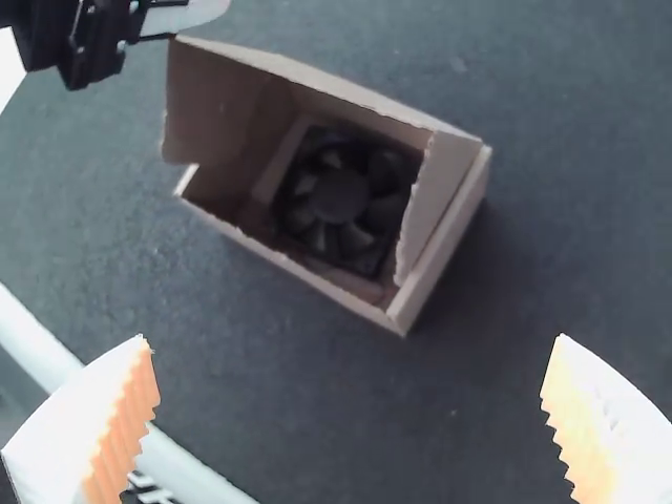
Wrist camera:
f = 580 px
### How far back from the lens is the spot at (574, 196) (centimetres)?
42 cm.

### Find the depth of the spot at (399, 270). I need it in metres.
0.33 m.

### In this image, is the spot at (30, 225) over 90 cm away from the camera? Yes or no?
No.

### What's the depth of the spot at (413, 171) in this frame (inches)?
17 in.

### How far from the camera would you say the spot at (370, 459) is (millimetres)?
402 mm.

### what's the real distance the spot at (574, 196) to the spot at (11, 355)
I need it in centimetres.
54 cm.

